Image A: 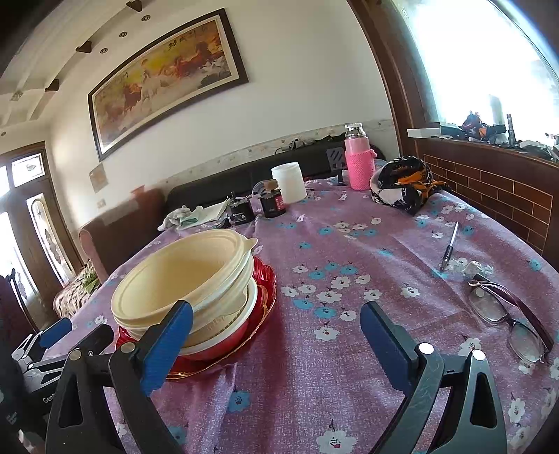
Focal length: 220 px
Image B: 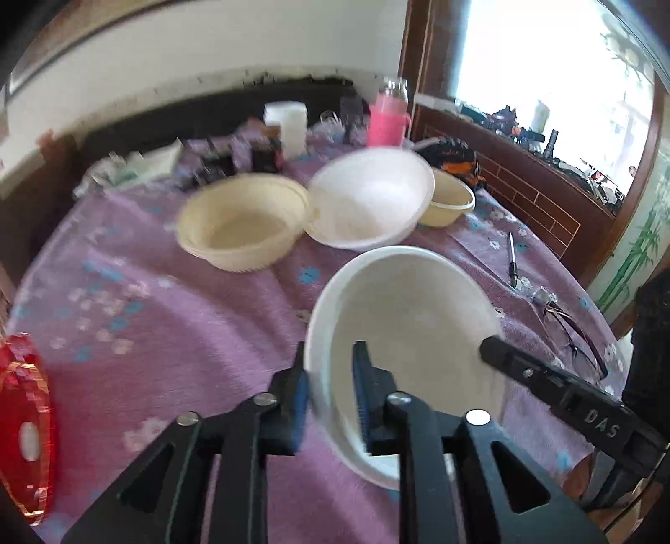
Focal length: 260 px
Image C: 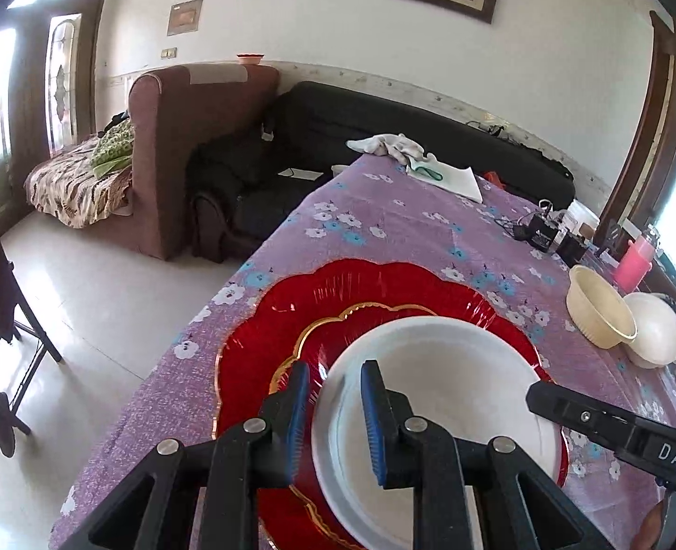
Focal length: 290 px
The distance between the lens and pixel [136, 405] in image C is 12.3cm.
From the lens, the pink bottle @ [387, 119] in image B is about 44.5cm away.
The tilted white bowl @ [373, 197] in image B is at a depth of 31.0cm.
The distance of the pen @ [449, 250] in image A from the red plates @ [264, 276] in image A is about 25.2cm.
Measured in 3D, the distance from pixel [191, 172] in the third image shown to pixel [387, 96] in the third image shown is 116.4cm.
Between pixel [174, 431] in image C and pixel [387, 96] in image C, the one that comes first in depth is pixel [174, 431] in image C.
